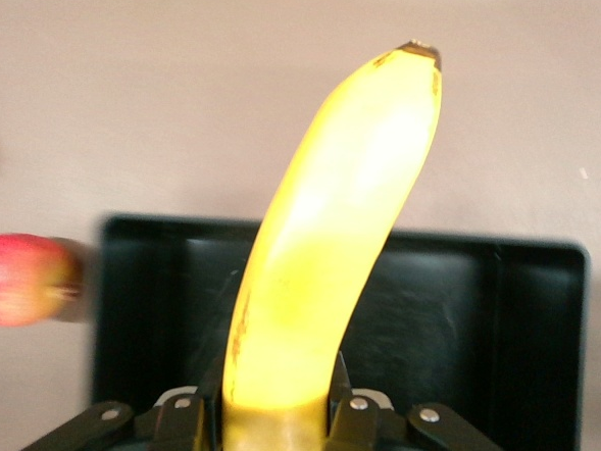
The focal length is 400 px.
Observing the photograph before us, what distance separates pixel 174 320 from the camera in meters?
0.35

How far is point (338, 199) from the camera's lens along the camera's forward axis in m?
0.10

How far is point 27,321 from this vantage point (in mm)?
308

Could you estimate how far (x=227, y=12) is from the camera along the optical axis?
0.36m

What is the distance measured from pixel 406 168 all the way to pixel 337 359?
82 millimetres

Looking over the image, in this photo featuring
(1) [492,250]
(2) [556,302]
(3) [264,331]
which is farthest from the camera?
(1) [492,250]

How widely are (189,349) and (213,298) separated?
0.168 ft

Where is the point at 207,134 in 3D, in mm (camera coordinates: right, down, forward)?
(-83, -82, 359)

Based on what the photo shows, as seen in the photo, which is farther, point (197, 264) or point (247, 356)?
point (197, 264)

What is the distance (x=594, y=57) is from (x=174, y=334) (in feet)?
1.47

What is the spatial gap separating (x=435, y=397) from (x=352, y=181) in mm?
310

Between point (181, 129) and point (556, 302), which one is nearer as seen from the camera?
point (556, 302)

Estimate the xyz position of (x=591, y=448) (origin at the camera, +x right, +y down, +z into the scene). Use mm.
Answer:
(254, 195, 336)

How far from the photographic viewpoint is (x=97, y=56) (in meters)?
0.36

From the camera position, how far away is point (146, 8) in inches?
14.36

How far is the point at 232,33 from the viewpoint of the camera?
361 mm

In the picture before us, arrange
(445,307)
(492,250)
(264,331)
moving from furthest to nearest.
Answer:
(445,307), (492,250), (264,331)

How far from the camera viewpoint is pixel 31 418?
356 mm

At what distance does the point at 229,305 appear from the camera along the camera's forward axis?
0.35m

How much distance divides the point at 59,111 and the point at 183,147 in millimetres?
120

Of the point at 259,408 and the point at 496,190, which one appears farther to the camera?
the point at 496,190

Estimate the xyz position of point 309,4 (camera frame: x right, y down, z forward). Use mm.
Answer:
(8, -199, 360)
